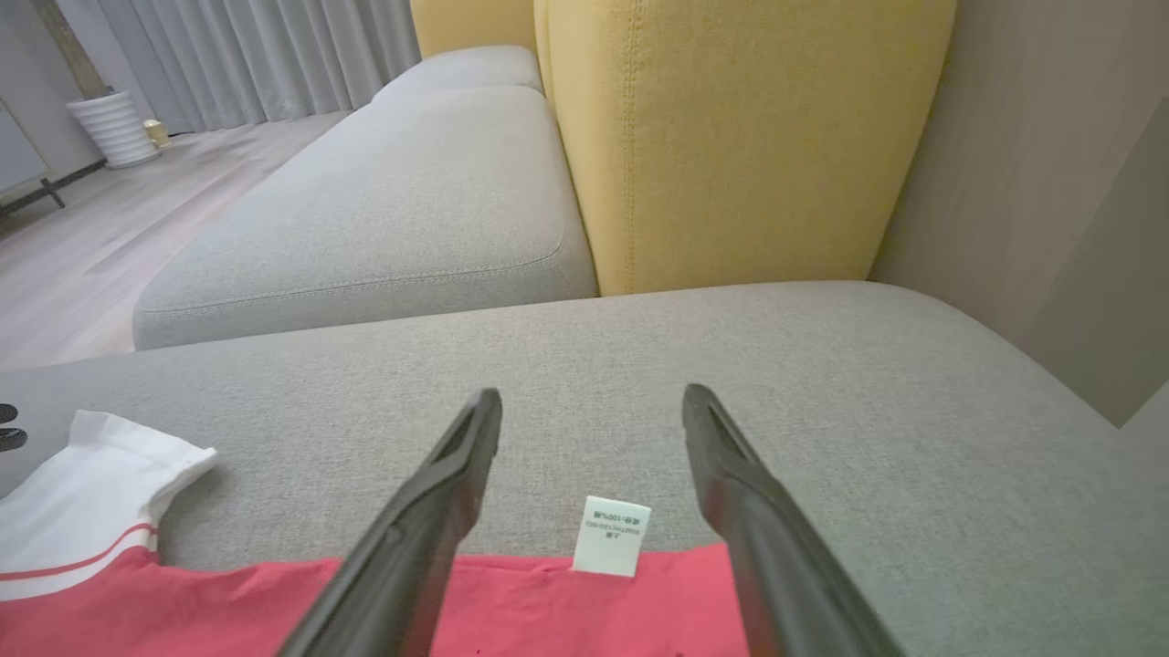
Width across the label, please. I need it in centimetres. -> 2.5
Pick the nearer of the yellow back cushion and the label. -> label
